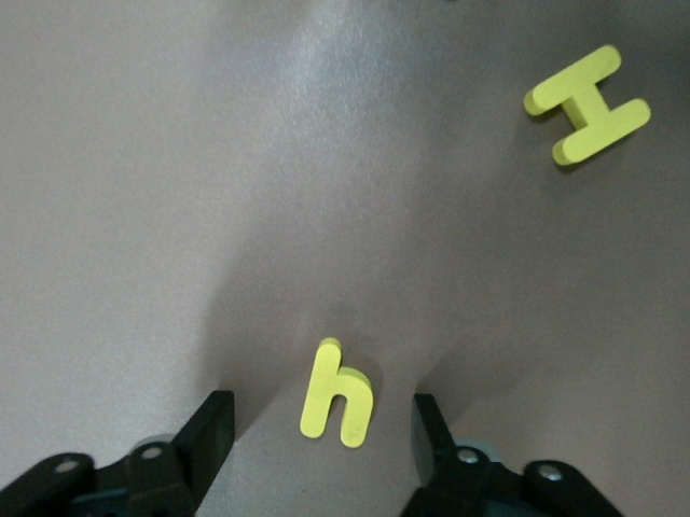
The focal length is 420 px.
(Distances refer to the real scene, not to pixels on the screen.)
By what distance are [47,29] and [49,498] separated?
15.0cm

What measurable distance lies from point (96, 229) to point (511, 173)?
0.489 feet

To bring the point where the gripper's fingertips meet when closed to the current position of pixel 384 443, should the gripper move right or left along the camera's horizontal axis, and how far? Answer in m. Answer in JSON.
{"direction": "right", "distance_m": 0.023}

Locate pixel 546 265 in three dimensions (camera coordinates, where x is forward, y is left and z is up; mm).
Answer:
(148, -70, -1)

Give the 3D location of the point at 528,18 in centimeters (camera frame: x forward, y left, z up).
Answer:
(14.5, -6.3, 8.5)

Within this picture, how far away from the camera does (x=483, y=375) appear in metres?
0.149

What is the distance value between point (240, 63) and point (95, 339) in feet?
0.367

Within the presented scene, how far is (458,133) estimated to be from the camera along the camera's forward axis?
0.480ft

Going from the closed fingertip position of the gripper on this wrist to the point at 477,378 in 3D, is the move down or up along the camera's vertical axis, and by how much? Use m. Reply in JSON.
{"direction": "up", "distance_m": 0.021}

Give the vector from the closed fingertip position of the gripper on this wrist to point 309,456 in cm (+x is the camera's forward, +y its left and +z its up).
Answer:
(-1.4, 0.4, -0.8)

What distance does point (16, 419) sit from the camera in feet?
0.495

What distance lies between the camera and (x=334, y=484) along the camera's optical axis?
0.495 ft

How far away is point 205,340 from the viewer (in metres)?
0.149

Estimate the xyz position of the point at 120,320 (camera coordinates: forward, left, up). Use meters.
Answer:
(0.149, 0.082, -0.021)

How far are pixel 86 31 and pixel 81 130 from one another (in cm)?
3.5

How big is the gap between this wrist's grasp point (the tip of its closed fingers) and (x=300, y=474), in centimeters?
2.1

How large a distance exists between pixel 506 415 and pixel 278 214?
0.108 meters

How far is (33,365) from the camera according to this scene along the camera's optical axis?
0.150 m

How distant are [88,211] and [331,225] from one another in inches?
3.43

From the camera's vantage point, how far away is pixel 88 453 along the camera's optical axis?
151mm

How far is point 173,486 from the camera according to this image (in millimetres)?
90

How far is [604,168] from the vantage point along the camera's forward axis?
0.480 ft
